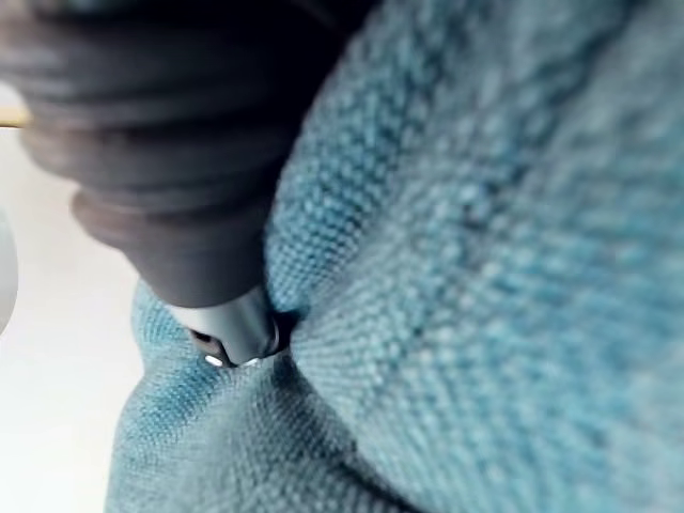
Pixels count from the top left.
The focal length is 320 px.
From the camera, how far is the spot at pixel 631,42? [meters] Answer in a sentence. The distance from the camera to the spot at pixel 631,42 is 0.036m.
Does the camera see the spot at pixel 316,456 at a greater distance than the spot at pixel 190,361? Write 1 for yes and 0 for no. 0
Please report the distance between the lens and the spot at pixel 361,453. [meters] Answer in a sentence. The estimated depth of the spot at pixel 361,453 from the camera is 0.071m.
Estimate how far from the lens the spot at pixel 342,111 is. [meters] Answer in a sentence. The distance between the lens and the spot at pixel 342,111 is 0.060m.
